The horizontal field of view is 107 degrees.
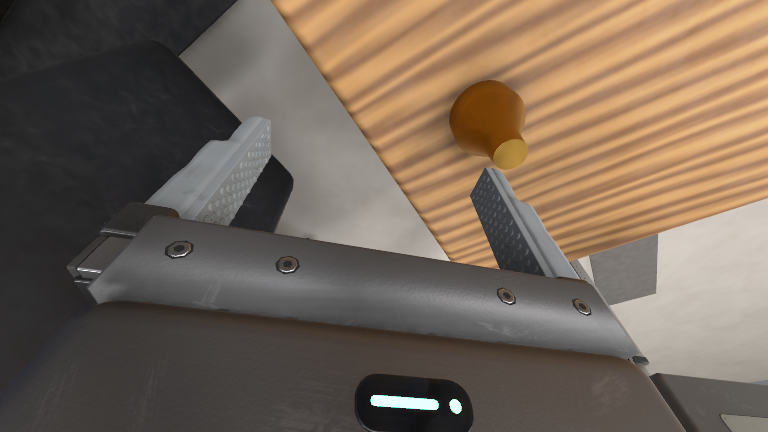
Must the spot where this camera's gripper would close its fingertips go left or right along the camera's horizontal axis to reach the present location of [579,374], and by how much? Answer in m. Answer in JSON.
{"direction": "right", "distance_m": 0.040}

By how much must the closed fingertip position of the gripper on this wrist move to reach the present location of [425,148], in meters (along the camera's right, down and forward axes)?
(0.063, -0.070, 0.266)

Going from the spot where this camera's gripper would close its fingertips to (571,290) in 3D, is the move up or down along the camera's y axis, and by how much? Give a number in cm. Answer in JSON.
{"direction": "down", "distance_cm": 4.8}

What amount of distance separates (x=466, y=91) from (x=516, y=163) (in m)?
0.118

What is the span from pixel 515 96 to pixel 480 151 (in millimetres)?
74

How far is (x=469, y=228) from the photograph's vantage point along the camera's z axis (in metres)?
0.520

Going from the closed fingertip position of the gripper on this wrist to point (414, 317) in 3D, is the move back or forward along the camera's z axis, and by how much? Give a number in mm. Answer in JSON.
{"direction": "back", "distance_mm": 93}

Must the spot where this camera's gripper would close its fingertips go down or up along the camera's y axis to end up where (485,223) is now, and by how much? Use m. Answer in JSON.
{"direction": "down", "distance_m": 0.033}

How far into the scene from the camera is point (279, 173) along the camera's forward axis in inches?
30.28

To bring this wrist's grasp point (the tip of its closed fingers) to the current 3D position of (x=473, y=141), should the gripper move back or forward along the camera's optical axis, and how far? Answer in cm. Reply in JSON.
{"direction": "forward", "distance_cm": 19.0}

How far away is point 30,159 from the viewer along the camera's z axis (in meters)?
0.343

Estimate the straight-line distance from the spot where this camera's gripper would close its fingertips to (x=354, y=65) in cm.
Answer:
24.9

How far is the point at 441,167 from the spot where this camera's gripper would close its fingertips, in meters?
0.304

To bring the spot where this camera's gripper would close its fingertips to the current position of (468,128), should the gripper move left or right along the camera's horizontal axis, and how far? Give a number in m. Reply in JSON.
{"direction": "right", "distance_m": 0.103}

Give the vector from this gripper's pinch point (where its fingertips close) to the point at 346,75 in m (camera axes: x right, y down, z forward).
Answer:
(-0.044, -0.145, 0.201)

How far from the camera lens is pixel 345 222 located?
5.404 feet

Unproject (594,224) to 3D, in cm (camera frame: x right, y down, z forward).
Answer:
(38.2, 1.5, 51.6)

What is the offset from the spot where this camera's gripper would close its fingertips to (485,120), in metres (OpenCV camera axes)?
(0.117, -0.079, 0.172)

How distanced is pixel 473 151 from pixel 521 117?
6.4cm

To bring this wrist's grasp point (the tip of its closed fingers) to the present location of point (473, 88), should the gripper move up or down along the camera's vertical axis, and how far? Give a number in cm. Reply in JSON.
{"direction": "up", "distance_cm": 12.8}
